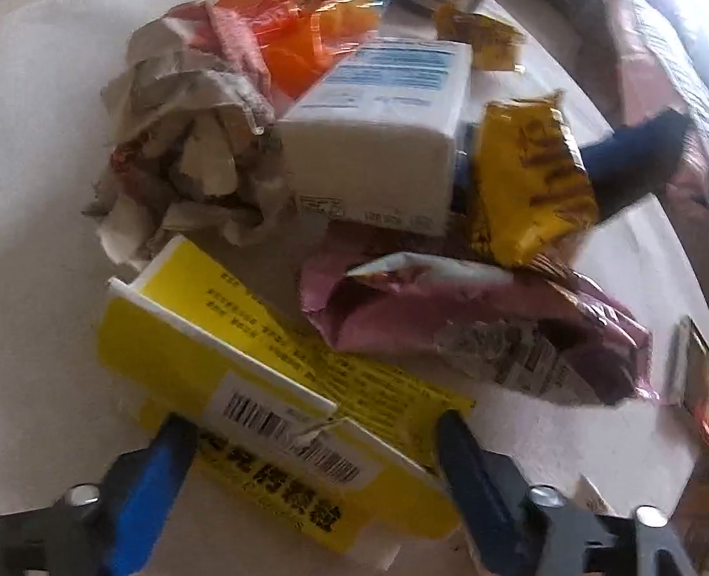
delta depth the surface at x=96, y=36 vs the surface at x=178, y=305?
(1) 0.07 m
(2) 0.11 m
(1)

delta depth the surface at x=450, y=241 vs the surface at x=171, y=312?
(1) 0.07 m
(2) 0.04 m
(2)

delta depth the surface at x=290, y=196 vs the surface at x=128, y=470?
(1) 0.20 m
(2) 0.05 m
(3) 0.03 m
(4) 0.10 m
(2)

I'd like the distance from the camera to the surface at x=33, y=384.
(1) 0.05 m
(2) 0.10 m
(2)

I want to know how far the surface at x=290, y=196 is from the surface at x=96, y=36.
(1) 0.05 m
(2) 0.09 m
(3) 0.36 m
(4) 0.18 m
(4)

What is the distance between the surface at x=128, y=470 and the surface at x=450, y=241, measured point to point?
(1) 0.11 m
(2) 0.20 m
(1)

